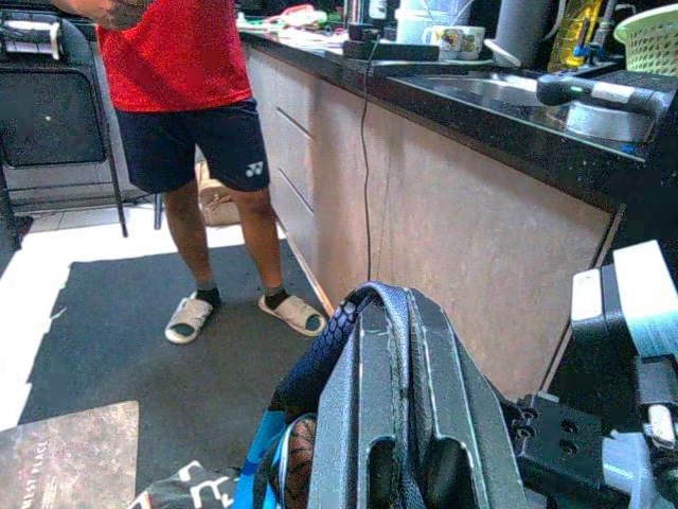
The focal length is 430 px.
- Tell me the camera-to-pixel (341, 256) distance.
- approx. 47.6 inches
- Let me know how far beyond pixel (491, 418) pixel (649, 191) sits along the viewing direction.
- approx. 12.6 inches
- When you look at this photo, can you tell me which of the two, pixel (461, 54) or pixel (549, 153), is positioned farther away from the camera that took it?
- pixel (461, 54)
